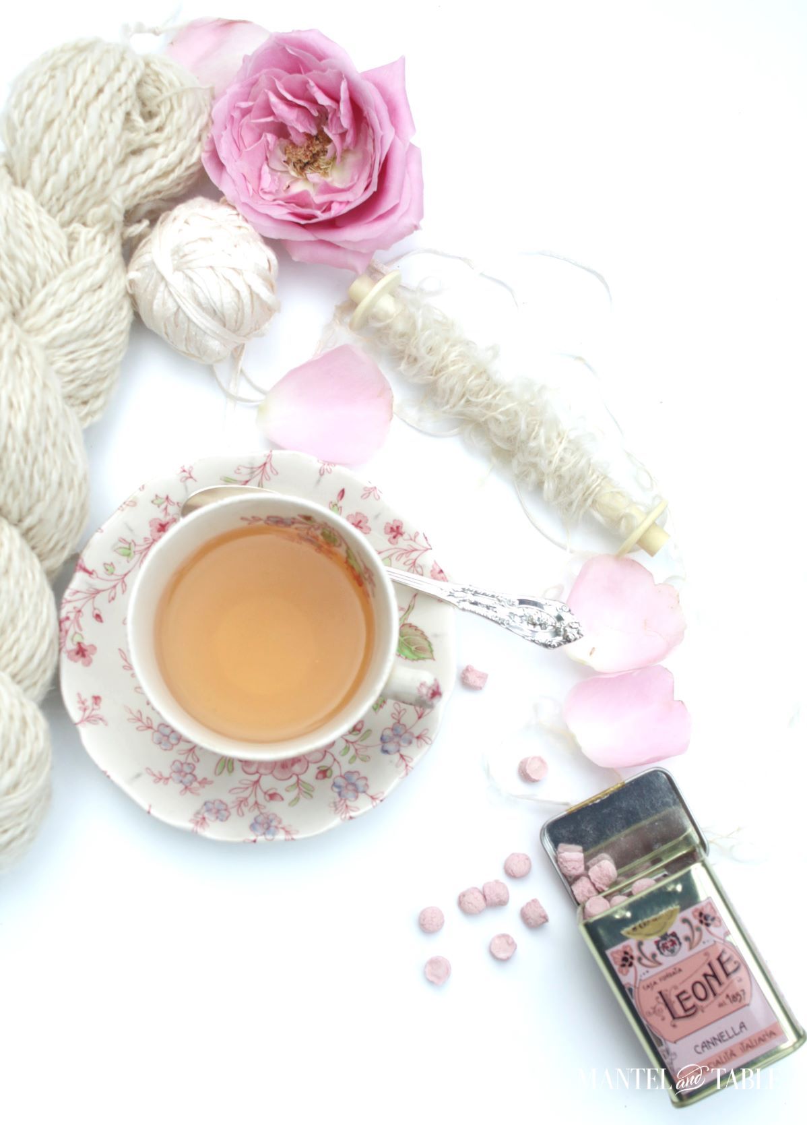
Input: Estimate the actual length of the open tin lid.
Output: roughly 59 millimetres
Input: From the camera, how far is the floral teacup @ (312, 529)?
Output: roughly 407 millimetres
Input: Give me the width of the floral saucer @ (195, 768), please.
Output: roughly 139 millimetres
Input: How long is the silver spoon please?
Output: roughly 150 millimetres
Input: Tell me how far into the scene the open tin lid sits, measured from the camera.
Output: roughly 456 millimetres
